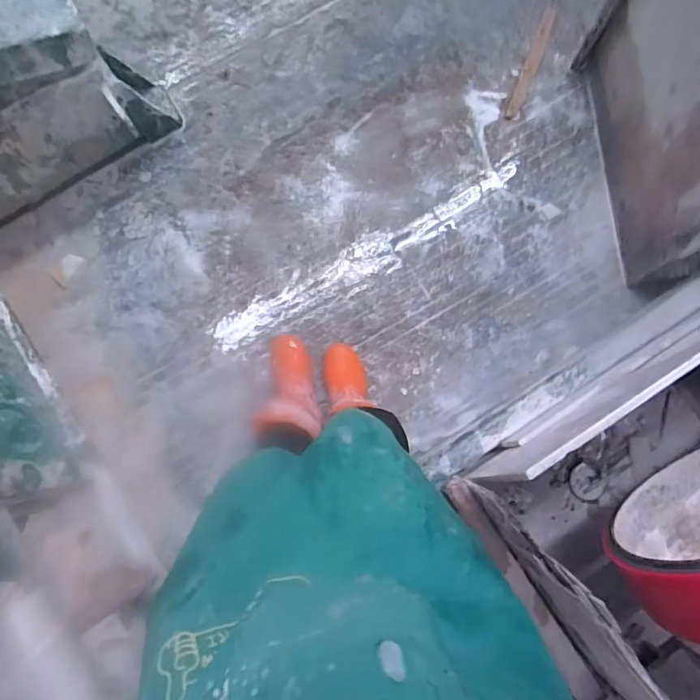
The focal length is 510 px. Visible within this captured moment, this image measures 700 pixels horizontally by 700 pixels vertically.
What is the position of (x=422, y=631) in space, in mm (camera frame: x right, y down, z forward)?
(51, 198, 356)

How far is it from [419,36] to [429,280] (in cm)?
58.2

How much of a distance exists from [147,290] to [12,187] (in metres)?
0.318

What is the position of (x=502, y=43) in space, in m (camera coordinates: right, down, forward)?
(0.357, -0.714, 1.203)

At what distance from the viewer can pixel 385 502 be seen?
0.515 meters

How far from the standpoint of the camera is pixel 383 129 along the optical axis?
118.3 cm

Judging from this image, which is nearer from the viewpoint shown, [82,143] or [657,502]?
[657,502]

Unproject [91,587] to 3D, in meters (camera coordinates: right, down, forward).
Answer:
(-0.226, 0.208, 0.449)

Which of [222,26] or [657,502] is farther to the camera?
[222,26]

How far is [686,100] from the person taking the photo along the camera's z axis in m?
0.860

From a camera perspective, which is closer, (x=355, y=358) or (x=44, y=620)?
(x=44, y=620)

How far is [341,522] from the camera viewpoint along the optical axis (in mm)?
494

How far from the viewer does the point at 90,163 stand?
1.124m

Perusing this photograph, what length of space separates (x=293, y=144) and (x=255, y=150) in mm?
89

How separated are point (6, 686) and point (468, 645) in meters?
0.328

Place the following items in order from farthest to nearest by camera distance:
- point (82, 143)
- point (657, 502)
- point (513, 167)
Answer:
point (513, 167), point (82, 143), point (657, 502)

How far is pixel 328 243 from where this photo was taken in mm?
1169

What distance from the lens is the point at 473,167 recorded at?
118.4cm

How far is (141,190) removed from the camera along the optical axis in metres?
1.186

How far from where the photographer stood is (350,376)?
1.093 meters

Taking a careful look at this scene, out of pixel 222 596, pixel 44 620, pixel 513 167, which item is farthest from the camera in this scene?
pixel 513 167

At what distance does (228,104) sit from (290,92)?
0.485ft

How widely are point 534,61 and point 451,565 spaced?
1.178 metres
